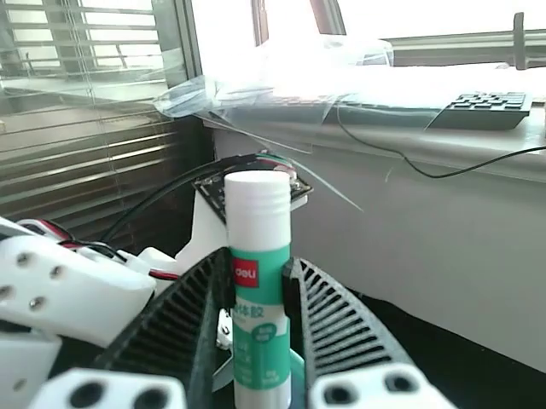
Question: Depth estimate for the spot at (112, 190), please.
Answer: 61.7 centimetres

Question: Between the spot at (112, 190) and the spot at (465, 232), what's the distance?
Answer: 51.3 centimetres

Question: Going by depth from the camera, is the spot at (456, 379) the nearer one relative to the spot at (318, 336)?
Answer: no

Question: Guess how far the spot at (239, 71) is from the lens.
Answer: 53.7 centimetres

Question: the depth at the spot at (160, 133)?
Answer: 64.9 centimetres

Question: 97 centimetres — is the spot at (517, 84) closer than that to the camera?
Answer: yes

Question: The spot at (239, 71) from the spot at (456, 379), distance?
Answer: 48.4 centimetres

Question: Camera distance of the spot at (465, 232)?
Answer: 37.7 centimetres

